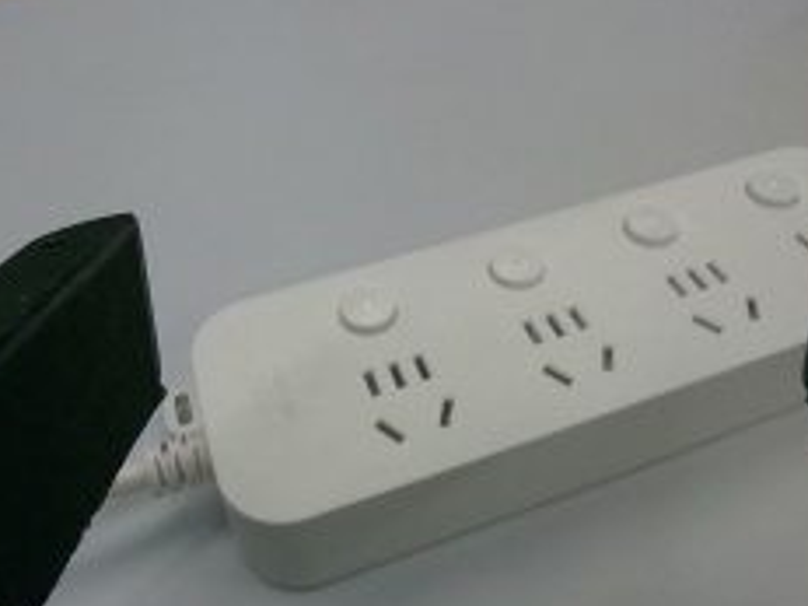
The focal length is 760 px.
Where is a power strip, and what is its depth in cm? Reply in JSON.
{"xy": [470, 376], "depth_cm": 17.9}
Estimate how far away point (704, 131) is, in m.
0.298
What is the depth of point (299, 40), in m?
0.365
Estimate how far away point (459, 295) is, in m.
0.198
